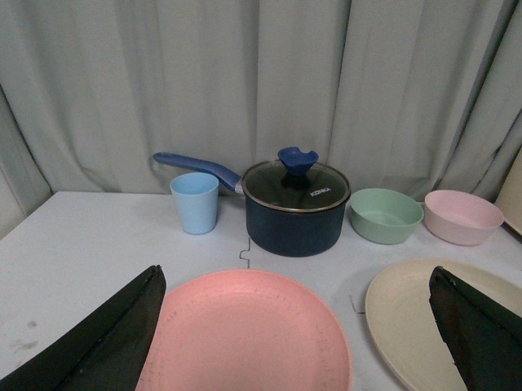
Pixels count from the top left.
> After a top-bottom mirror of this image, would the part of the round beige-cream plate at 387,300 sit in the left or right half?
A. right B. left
A. right
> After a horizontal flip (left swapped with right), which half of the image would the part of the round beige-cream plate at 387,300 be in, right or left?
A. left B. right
A. left
